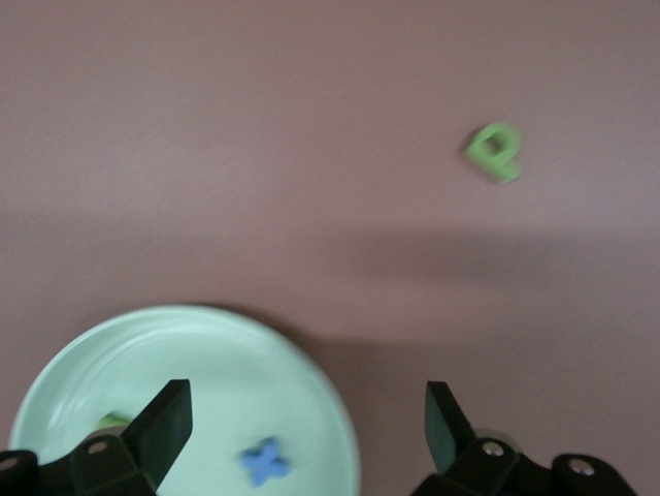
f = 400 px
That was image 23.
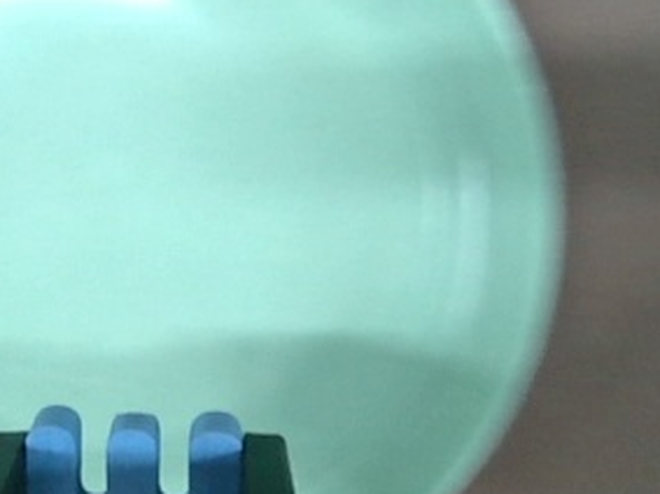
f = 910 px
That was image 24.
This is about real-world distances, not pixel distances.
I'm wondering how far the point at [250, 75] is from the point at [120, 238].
Straight line: 5.0 cm.

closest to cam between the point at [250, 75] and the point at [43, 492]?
The point at [43, 492] is closer to the camera.

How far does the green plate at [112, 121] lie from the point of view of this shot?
About 20.7 cm from the camera.

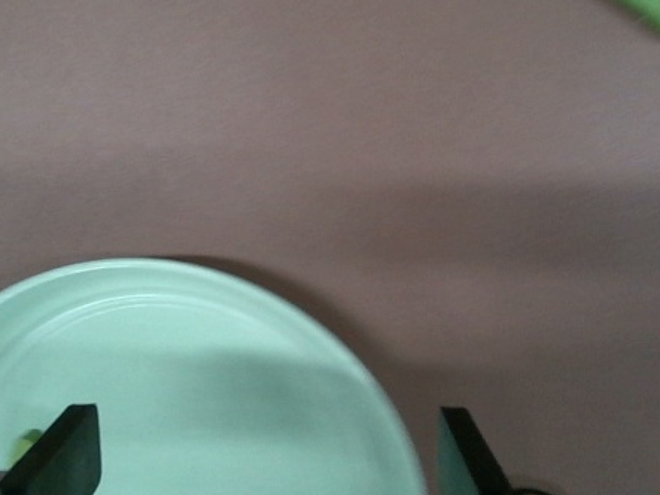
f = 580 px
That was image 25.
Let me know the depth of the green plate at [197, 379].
The camera is 22.1 cm from the green plate at [197, 379].

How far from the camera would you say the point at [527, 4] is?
I'd estimate 20.1 cm.

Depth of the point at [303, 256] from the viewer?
Depth: 21.7 cm.

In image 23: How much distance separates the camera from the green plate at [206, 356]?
I'd say 24.4 cm.

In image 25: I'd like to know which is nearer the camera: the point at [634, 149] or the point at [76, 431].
Closer: the point at [76, 431]

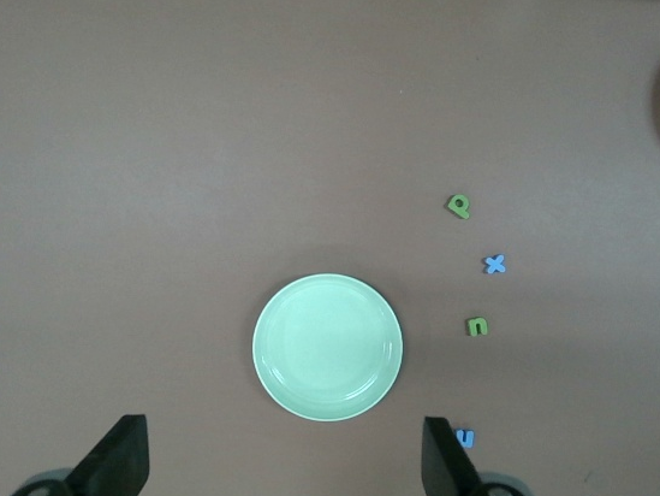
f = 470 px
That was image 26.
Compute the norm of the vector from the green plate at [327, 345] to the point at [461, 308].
Roughly 19.3 cm.

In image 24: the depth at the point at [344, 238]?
21.6 cm or so.

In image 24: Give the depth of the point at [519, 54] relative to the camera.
About 18.6 cm from the camera.

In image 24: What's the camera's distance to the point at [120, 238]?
The point at [120, 238] sits about 21.4 cm away.

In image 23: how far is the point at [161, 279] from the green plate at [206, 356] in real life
Estimated: 5.5 cm.

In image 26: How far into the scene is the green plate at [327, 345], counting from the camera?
Around 63.7 cm.

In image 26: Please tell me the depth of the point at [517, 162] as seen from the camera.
About 64.2 cm from the camera.

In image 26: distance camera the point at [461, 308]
Estimated at 64.5 cm.

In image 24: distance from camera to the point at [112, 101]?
Looks like 20.6 cm.

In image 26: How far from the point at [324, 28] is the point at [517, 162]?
Estimated: 31.6 cm.

